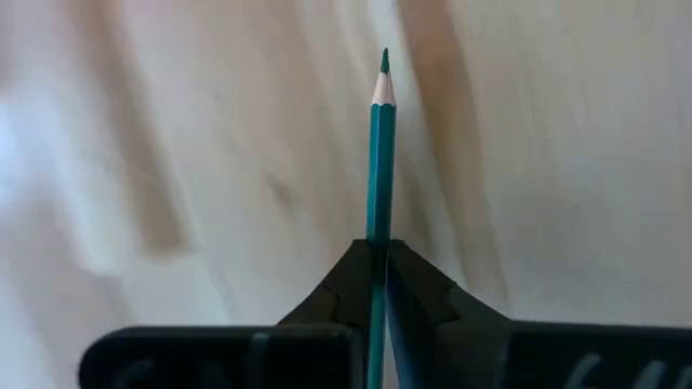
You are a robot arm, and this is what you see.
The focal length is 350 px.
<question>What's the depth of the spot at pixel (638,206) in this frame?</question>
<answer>103 mm.</answer>
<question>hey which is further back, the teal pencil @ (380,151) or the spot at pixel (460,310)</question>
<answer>The teal pencil @ (380,151).</answer>
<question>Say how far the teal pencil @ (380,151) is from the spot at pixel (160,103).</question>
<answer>75 mm.</answer>
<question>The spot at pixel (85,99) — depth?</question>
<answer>118 mm.</answer>
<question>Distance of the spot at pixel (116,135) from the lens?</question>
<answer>119 mm.</answer>
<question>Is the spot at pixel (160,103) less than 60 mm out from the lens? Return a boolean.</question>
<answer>False</answer>
